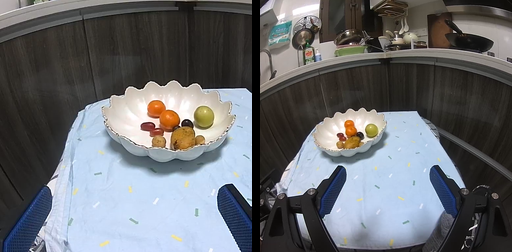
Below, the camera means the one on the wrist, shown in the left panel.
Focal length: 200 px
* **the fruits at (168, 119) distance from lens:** 435 mm.
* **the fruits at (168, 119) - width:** 45 mm.
